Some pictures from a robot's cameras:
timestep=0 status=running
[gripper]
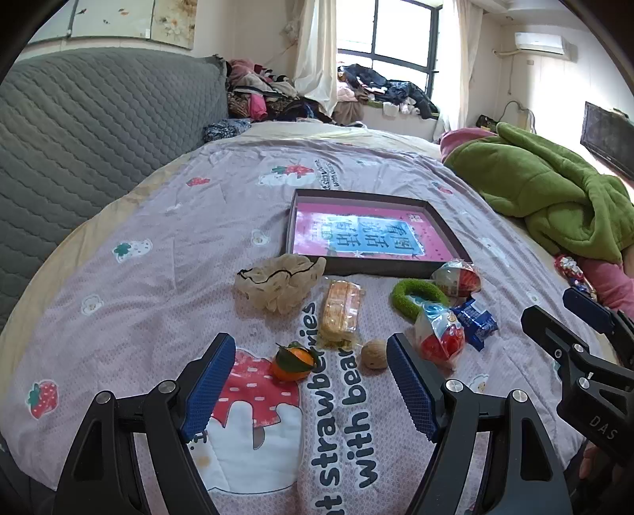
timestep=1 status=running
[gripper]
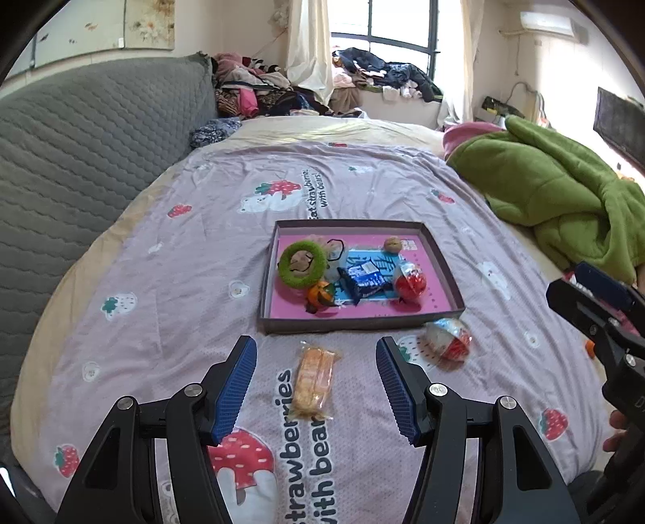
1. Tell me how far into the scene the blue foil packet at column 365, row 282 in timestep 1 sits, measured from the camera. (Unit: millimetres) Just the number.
367
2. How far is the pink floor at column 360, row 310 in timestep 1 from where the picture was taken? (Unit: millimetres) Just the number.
363
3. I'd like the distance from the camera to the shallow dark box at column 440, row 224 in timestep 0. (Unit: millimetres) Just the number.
447
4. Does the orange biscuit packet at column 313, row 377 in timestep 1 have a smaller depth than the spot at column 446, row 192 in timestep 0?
yes
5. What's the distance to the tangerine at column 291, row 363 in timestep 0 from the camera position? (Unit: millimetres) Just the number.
205
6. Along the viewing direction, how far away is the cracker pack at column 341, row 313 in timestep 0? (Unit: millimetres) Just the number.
260
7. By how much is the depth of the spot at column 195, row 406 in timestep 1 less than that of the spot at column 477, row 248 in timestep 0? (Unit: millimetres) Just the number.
363
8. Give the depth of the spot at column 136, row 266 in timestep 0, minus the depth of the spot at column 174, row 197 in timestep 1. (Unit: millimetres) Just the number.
-280
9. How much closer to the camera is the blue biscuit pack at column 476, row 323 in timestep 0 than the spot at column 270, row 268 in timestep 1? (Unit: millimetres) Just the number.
150
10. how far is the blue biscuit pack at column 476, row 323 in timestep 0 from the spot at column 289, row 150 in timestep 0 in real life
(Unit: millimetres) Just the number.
796
